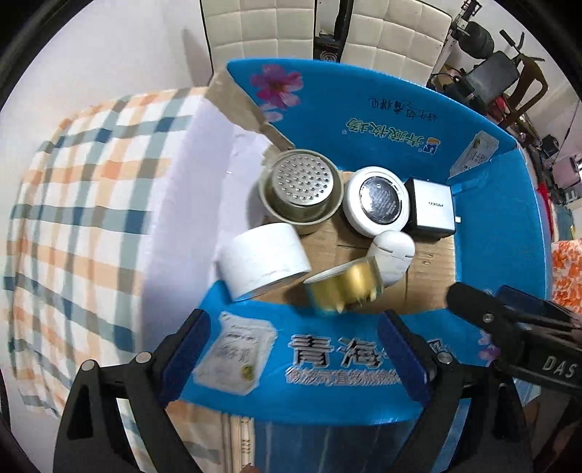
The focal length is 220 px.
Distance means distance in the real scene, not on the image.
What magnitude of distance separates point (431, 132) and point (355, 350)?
9.19 inches

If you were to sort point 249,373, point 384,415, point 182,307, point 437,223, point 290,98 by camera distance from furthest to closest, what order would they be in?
point 437,223 > point 290,98 > point 182,307 > point 249,373 > point 384,415

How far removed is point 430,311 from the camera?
21.6cm

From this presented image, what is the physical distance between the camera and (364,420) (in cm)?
9.3

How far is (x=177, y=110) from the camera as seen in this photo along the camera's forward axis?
0.257 meters

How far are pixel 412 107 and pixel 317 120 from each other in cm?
10.0

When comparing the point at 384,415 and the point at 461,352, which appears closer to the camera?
the point at 384,415

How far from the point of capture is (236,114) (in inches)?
7.07

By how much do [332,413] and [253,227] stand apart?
182 mm

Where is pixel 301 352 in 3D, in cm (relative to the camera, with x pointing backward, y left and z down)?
(-15.7, -0.7, 8.3)

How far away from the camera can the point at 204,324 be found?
0.101m

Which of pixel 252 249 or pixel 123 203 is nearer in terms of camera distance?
pixel 252 249

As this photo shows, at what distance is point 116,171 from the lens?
23.6 centimetres

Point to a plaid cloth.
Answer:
(80,203)

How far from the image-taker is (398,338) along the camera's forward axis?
0.084 m

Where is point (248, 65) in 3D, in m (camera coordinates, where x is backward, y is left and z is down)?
(-0.148, 0.039, -0.162)

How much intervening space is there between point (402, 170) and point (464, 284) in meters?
0.175

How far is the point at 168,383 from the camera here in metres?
0.062
